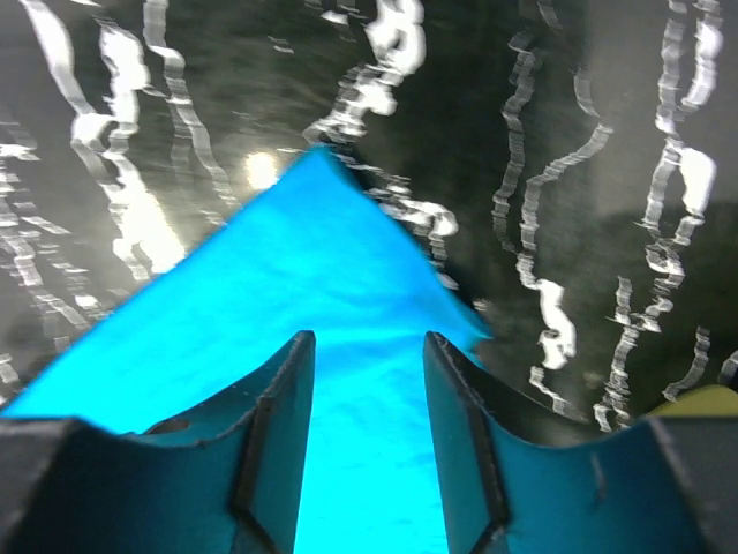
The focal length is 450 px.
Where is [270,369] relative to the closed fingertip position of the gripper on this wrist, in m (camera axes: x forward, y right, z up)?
(-0.042, -0.023, -0.002)

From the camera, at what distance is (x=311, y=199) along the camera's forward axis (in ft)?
0.64

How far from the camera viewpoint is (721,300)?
199 millimetres

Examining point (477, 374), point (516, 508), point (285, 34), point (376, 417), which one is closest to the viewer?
point (516, 508)

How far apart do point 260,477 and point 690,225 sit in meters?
0.19

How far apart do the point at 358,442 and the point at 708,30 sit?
249 mm

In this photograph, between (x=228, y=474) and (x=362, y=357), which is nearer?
(x=228, y=474)

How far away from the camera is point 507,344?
22.4 cm

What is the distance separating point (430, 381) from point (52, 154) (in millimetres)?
191

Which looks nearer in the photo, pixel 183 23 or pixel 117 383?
pixel 183 23

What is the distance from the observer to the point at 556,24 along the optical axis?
0.15 metres

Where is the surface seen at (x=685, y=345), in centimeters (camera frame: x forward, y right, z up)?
(21.3, 14.9, -3.0)

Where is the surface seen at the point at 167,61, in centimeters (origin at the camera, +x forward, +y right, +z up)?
(17.2, -7.9, 8.4)

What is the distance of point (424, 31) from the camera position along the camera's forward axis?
0.516ft

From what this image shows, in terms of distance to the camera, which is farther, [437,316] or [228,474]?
[437,316]

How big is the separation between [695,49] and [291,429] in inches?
6.98

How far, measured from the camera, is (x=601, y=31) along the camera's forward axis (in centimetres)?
15.2

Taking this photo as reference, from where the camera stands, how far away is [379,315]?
0.22m

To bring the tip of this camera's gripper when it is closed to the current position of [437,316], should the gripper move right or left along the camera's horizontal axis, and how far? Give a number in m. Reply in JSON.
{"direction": "right", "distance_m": 0.032}

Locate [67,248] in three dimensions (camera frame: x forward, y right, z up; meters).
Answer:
(0.223, -0.153, 0.017)

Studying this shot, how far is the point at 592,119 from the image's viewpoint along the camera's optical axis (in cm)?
16.6

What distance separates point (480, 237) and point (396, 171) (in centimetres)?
4.6

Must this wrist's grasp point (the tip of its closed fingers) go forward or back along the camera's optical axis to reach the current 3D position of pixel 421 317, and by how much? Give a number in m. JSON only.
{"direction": "forward", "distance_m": 0.069}

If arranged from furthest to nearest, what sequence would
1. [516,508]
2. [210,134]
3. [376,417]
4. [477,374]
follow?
[376,417] > [210,134] > [477,374] > [516,508]

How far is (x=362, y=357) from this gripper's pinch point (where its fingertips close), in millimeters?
88

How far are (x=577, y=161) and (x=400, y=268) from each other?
0.278 feet

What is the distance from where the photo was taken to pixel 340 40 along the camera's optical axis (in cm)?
16.2
